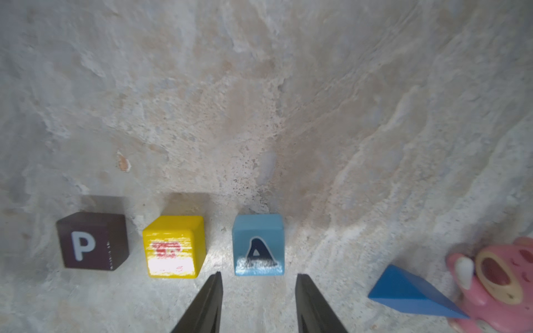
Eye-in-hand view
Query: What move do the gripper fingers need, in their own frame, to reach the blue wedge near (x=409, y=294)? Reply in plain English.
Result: Should be 8.8 centimeters to the right, 1.8 centimeters down and 0.7 centimeters forward.
